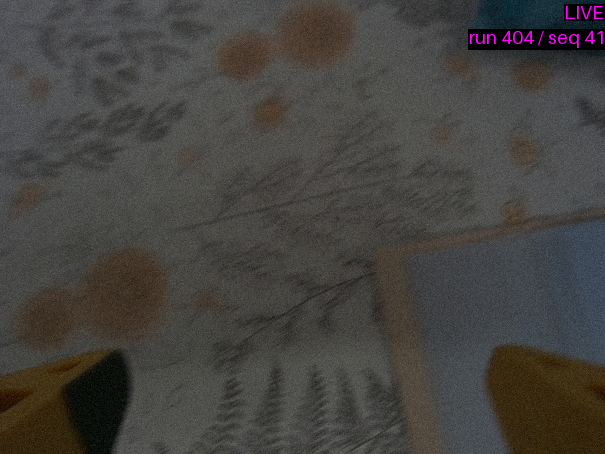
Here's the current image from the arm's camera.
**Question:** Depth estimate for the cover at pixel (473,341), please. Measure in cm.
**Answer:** Somewhere near 17.2 cm.

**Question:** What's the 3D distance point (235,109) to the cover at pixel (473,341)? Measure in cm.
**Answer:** Approximately 16.7 cm.

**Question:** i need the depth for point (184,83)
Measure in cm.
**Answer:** It's about 20.7 cm away.

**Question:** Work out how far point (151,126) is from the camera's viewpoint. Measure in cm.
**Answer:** About 20.4 cm from the camera.

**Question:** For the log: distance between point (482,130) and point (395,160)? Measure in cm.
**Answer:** 4.8 cm

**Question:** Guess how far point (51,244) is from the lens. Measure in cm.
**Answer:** Roughly 19.6 cm.

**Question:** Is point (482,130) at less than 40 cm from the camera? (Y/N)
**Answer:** Y

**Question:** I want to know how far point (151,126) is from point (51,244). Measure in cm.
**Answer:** The distance is about 8.2 cm.

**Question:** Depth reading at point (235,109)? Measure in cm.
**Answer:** Somewhere near 20.2 cm.

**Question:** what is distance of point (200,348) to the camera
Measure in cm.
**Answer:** The depth is 18.1 cm.

